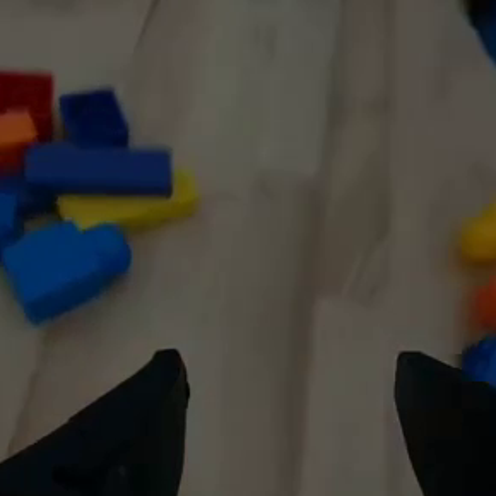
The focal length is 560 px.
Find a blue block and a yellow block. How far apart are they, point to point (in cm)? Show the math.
Blue block: pixel (65, 168), depth: about 29.1 cm
Yellow block: pixel (137, 212), depth: about 30.4 cm
Gap across the image: about 4.2 cm
Depth gap = 30.4 - 29.1 = 1.3 cm
Distance = sqrt(gap across the image^2 + depth gap^2) = sqrt(4.2^2 + 1.3^2) = 4.4 cm
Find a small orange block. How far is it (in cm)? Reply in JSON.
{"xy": [0, 134], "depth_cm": 28.7}
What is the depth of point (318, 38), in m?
0.419
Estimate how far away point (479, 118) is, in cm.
42.4
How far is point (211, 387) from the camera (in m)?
0.290
